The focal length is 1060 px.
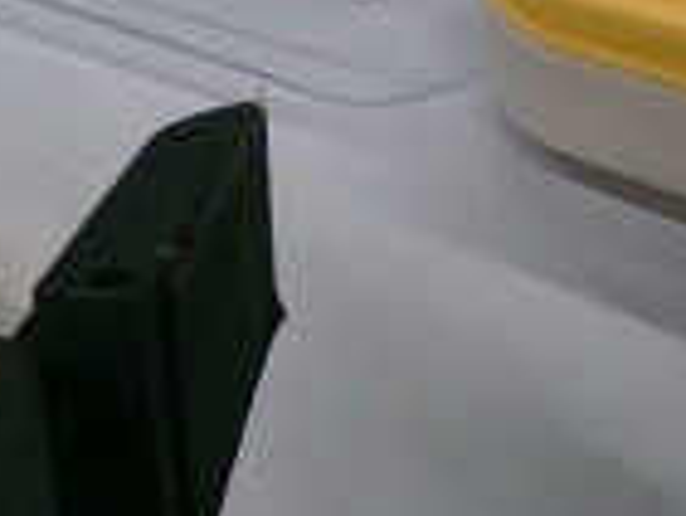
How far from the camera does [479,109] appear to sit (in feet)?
0.540

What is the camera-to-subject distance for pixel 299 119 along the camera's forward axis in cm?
17.0

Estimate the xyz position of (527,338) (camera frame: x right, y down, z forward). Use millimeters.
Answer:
(25, 10, 139)

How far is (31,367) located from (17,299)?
0.300 ft

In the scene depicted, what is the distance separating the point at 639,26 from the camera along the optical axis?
12.1 centimetres

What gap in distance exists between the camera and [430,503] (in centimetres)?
12.8

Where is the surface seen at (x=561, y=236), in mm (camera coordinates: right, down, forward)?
(31, -3, 147)

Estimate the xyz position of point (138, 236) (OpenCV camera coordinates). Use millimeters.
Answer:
(-14, -2, 78)

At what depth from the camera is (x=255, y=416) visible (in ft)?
0.457

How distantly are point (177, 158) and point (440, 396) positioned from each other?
0.059 metres

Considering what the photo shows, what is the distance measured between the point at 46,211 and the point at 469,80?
0.069 meters

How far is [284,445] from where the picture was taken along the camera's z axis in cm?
13.6

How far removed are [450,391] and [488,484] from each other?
0.044 ft

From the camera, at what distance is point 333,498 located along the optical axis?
131 millimetres

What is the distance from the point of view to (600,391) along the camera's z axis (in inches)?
5.23

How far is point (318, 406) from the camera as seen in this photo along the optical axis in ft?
0.455
